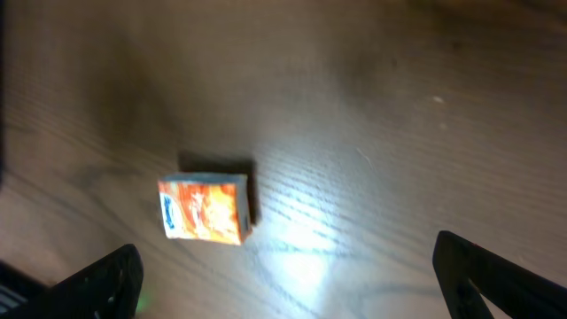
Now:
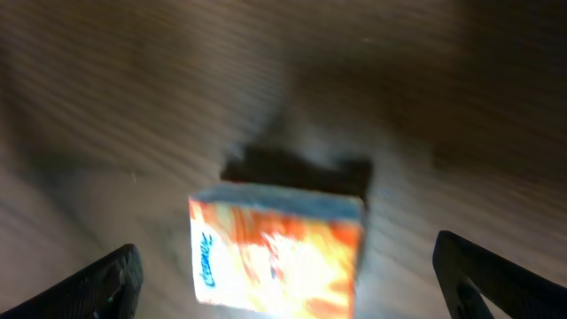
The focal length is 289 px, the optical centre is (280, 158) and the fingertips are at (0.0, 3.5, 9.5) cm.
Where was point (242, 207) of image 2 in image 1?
[182, 182]
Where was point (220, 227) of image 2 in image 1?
[172, 193]
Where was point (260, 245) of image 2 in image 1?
[191, 201]
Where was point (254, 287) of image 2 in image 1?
[191, 224]
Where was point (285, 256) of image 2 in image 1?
[202, 205]
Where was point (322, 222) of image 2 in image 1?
[217, 185]
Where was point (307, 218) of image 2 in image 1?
[211, 184]
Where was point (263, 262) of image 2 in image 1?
[193, 210]
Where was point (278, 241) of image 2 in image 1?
[198, 197]
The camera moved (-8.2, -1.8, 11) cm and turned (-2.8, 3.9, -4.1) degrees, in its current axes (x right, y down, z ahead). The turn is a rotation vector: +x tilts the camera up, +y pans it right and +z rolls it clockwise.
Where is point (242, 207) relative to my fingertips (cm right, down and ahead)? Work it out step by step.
In image 1: (182, 182)
Lens distortion: small
Without the rotation = (182, 182) rotated by (2.8, -3.9, 4.1) degrees = (159, 160)
Disparity in x = 159 − 242 = -83 px
Pixels from centre = 159 − 280 = -121 px
Depth = (focal length × move right − pixels from centre × move ahead) ÷ disparity = (289 × (-8.2) − (-121) × 11) ÷ (-83) = (-2369.8 − (-1331)) ÷ (-83) = -1038.8 ÷ (-83) = 12.5 cm
Right of the camera = (x − centre x) × depth ÷ focal length = (242 − 280) × 12.5 ÷ 289 = -1.6 cm
Down from the camera = (y − centre y) × depth ÷ focal length = (207 − 158) × 12.5 ÷ 289 = 2.1 cm
Offset = (right, down, depth) − fingertips = (-1.6, 2.1, 12.5) − (0.0, 3.5, 9.5) = (-1.6, -1.4, 3.0) cm
Between the fingers? no
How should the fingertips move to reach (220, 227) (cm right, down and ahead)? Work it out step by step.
In image 1: (172, 193)
Lens distortion: small
Without the rotation = (172, 193) rotated by (2.8, -3.9, 4.1) degrees = (148, 171)
Disparity in x = 148 − 220 = -72 px
Pixels from centre = 148 − 280 = -132 px
Depth = (focal length × move right − pixels from centre × move ahead) ÷ disparity = (289 × (-8.2) − (-132) × 11) ÷ (-72) = (-2369.8 − (-1452)) ÷ (-72) = -917.8 ÷ (-72) = 12.7 cm
Right of the camera = (x − centre x) × depth ÷ focal length = (220 − 280) × 12.7 ÷ 289 = -2.6 cm
Down from the camera = (y − centre y) × depth ÷ focal length = (227 − 158) × 12.7 ÷ 289 = 3.0 cm
Offset = (right, down, depth) − fingertips = (-2.6, 3.0, 12.7) − (0.0, 3.5, 9.5) = (-2.6, -0.5, 3.2) cm
Between the fingers? no
